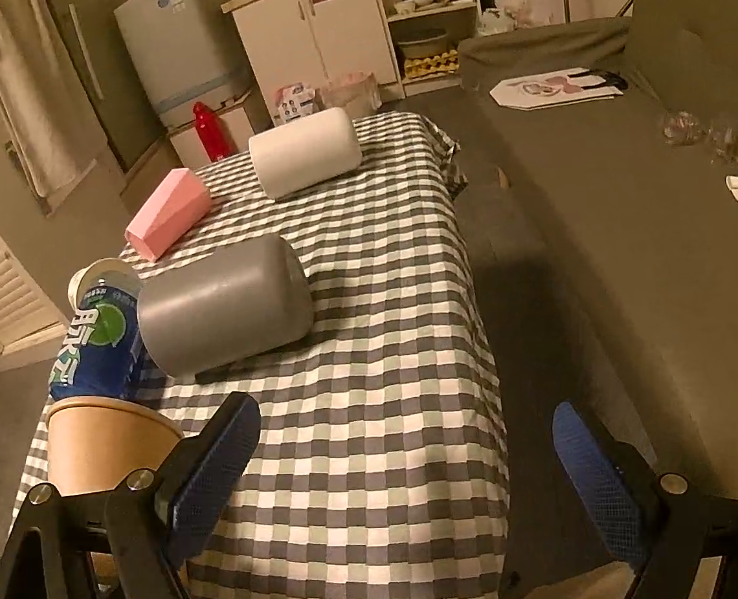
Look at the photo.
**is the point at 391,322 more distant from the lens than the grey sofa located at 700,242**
no

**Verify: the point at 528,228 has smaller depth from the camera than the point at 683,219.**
no

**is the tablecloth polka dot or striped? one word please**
checkered

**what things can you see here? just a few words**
cups, a can, checkered tablecloth, sofa, cabinets

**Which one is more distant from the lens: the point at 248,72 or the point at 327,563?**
the point at 248,72

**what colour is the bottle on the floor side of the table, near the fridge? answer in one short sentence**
the bottle near the fridge is red.

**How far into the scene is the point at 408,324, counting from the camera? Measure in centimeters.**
about 23.8 cm

